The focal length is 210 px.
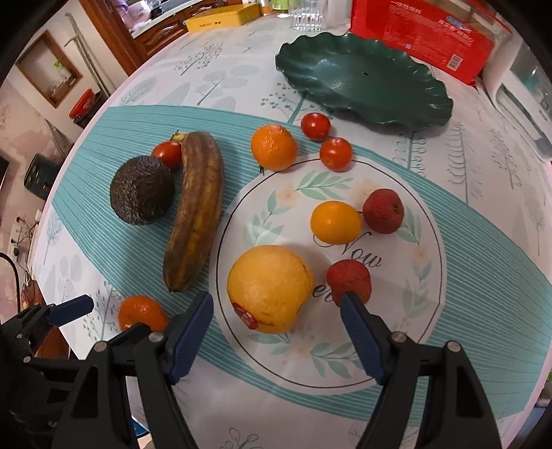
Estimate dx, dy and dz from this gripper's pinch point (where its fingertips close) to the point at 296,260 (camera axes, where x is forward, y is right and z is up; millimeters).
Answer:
(-9, 10, 23)

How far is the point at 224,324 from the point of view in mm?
152

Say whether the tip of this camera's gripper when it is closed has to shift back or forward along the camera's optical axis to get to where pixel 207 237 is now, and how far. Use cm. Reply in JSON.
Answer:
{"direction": "forward", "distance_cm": 2.0}

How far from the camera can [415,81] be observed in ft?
0.628

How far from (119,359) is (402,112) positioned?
0.311 m

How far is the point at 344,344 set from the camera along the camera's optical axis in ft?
0.458

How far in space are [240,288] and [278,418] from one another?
0.124 m

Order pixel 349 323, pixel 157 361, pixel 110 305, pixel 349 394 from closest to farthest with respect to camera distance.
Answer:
1. pixel 157 361
2. pixel 349 323
3. pixel 349 394
4. pixel 110 305

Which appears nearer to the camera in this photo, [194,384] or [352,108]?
[194,384]

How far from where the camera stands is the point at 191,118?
21.3cm

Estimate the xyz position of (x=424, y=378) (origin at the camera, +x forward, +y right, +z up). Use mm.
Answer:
(121, 132, -126)

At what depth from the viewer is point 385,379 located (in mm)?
57

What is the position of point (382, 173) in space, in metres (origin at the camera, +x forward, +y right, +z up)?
(0.171, 0.098, 0.059)

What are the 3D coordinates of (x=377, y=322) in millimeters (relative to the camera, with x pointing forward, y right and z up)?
(83, 46, -39)

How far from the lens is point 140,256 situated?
0.174 metres

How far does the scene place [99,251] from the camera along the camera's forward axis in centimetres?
18.2

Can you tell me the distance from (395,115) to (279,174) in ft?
0.492

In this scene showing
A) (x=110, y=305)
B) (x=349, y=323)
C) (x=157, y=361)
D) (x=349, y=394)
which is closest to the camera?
(x=157, y=361)

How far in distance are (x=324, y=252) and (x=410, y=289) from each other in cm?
8.0

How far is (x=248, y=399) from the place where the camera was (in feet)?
0.440

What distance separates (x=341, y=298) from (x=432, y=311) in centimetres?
9.4

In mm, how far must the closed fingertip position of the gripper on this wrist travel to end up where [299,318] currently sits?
34

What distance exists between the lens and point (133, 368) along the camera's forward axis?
0.059 metres

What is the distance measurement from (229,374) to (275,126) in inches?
8.02

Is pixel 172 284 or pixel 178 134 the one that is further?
pixel 178 134

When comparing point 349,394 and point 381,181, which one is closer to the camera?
point 349,394

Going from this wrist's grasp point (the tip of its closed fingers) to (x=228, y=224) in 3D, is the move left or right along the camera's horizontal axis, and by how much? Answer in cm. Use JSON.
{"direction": "left", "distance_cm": 4.1}
